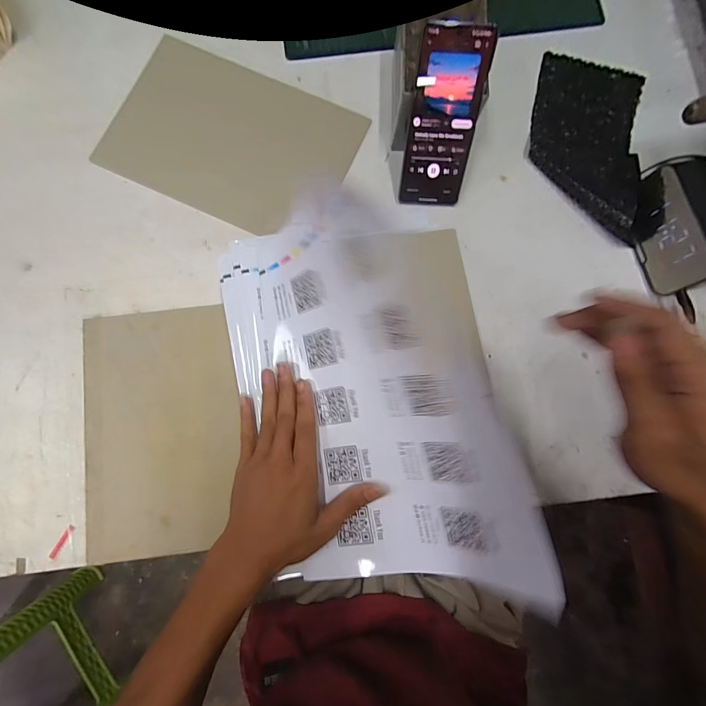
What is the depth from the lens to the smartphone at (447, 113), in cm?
39.3
